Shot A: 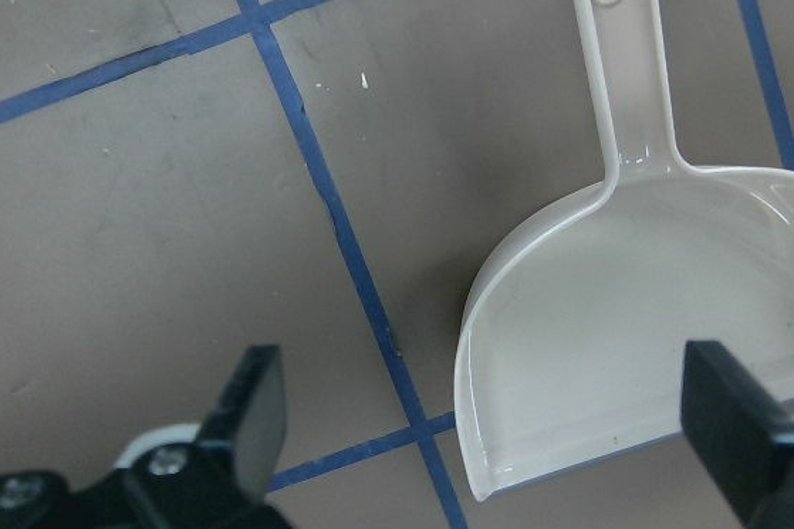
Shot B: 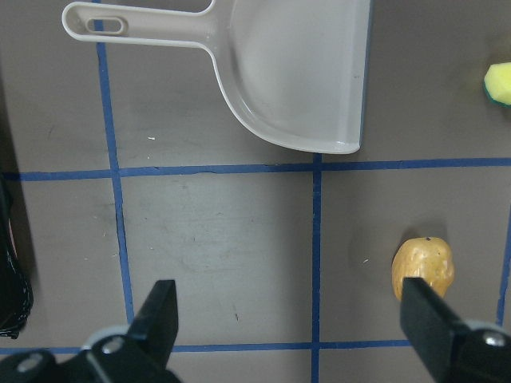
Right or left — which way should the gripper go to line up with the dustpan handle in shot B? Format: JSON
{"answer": "left"}
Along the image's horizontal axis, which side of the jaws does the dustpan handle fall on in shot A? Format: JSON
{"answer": "right"}
